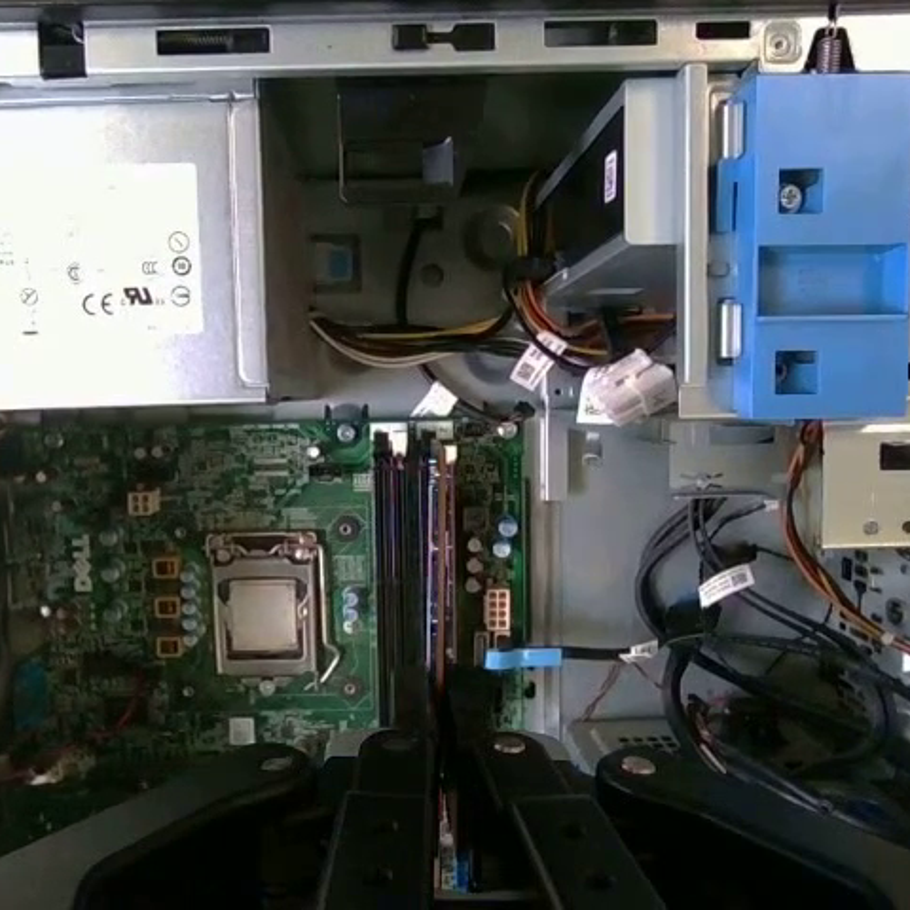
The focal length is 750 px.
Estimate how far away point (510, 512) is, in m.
0.340
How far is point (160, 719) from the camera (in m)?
0.349
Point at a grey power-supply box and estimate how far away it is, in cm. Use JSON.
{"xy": [63, 251], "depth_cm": 19.0}
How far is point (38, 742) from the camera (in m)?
0.350
